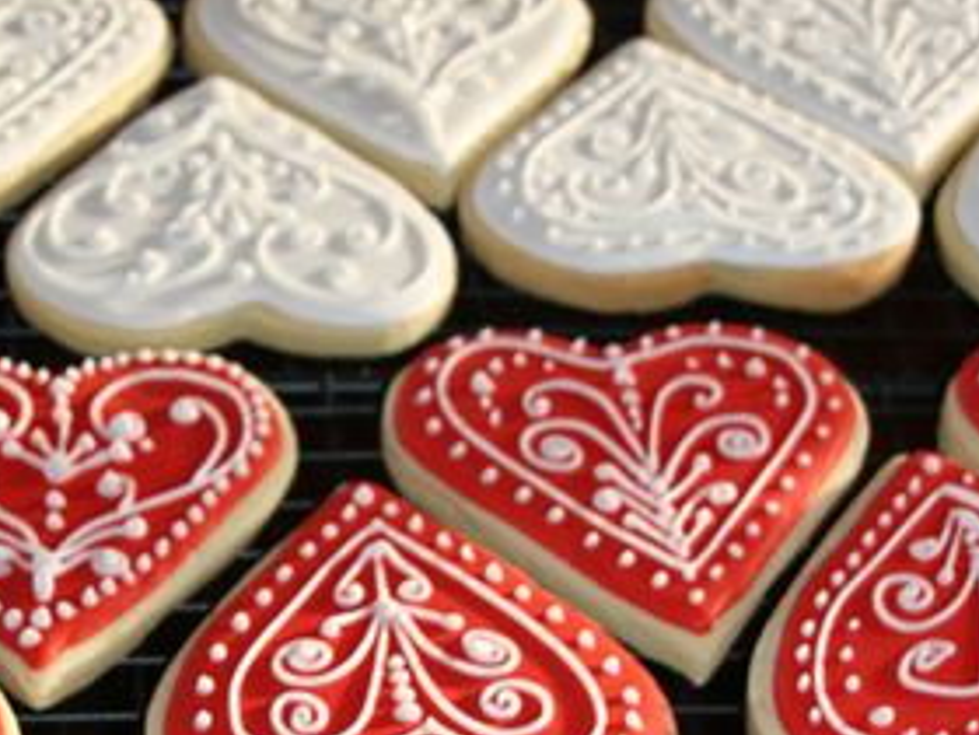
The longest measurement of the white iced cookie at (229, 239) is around 87 millimetres.
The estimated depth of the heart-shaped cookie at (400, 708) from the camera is 881 millimetres.
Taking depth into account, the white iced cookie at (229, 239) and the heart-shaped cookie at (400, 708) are 120 millimetres apart.
